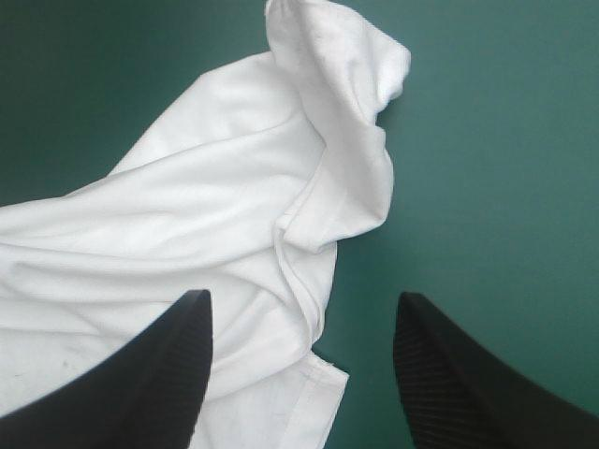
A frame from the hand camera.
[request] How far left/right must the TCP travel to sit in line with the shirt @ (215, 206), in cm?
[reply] 5.6 cm to the left
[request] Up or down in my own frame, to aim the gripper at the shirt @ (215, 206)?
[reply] down
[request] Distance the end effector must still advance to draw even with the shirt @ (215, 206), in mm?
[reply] approximately 179 mm
